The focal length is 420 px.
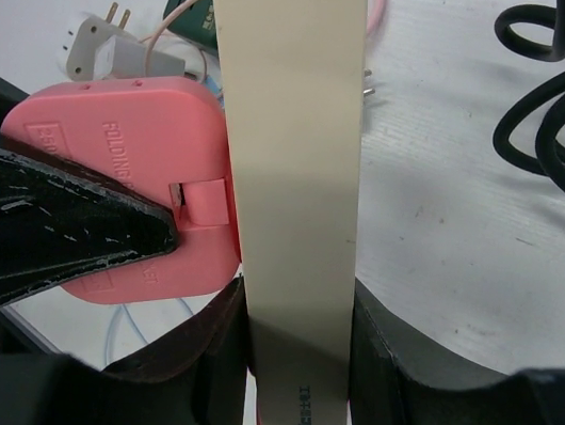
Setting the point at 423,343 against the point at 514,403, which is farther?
the point at 423,343

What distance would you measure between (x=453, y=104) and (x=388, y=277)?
11.6cm

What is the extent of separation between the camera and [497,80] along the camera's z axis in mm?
245

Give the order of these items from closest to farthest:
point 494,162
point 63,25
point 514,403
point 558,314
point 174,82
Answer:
point 514,403 < point 174,82 < point 558,314 < point 494,162 < point 63,25

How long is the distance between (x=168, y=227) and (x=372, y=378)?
6.6 cm

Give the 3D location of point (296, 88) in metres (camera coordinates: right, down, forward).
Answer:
(0.003, -0.025, 0.085)

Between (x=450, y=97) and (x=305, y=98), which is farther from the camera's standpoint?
(x=450, y=97)

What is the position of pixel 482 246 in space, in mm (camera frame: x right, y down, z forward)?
(119, 20, 243)

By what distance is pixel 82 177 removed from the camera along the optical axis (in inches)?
4.26

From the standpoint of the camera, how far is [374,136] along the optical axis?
0.28 meters

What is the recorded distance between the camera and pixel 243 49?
3.27 inches

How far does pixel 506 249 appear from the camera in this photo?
0.24m

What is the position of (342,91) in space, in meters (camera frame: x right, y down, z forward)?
(0.012, -0.024, 0.085)

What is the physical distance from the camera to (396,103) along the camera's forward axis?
276 mm

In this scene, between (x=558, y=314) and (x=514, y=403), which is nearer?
(x=514, y=403)

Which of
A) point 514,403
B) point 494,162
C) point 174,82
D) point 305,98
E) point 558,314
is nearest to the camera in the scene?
point 514,403

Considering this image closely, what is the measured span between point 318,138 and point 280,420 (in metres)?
0.09

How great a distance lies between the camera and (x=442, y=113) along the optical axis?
260mm

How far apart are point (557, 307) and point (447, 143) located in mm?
113

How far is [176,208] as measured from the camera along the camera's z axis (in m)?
0.12

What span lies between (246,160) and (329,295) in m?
0.04

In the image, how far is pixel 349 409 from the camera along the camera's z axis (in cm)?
12.8
